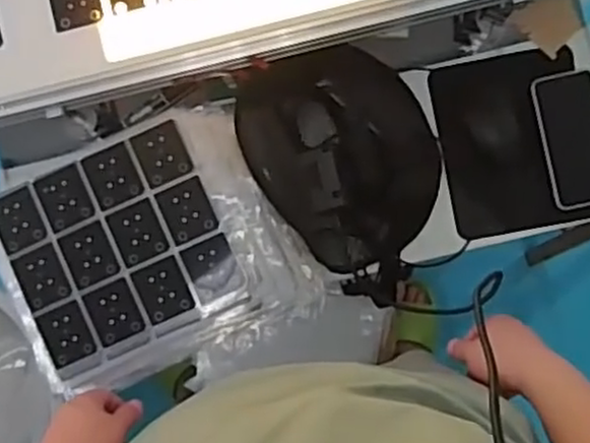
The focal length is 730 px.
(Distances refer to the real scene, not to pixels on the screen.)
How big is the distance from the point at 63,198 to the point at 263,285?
251 millimetres

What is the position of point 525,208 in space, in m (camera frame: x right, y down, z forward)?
(0.294, -0.016, 0.945)

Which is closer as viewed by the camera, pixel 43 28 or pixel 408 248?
pixel 43 28

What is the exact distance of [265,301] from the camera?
0.85 metres

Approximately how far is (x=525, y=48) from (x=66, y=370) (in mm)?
680

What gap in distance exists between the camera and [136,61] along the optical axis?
771 mm

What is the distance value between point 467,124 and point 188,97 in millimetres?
352

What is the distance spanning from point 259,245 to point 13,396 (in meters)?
0.56

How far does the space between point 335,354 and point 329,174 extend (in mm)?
403

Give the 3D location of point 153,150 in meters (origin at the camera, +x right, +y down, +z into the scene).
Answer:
(-0.161, -0.081, 0.833)

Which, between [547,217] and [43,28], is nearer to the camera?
[43,28]

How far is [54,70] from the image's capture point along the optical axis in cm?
78.0

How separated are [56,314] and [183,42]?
337 millimetres

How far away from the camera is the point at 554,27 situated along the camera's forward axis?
3.042 feet

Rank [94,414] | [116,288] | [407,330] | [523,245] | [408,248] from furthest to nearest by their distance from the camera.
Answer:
[523,245]
[407,330]
[408,248]
[116,288]
[94,414]

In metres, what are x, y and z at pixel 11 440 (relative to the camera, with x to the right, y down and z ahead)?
(-0.455, 0.351, 1.155)

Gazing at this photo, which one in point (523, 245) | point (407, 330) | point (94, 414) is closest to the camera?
point (94, 414)

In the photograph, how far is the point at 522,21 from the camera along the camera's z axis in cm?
92.2

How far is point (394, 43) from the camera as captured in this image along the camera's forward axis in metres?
0.96

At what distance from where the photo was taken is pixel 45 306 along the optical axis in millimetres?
825

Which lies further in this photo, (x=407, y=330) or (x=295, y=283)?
(x=407, y=330)

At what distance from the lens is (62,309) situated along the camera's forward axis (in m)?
0.83

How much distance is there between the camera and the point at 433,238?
907 millimetres
